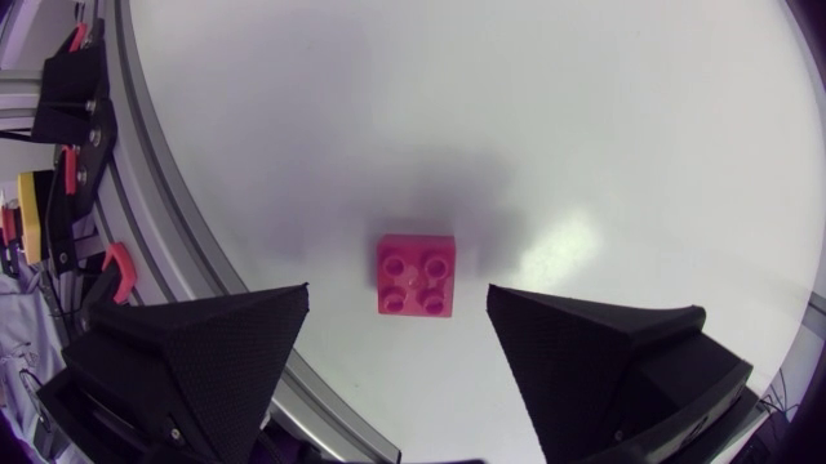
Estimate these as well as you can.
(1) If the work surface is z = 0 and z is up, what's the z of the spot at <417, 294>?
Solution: 0.6 in
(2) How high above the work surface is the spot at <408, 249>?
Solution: 0.6 in
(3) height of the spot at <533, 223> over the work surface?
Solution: 0.0 in
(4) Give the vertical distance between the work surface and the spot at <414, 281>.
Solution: 0.6 in
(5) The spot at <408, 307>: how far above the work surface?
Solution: 0.6 in
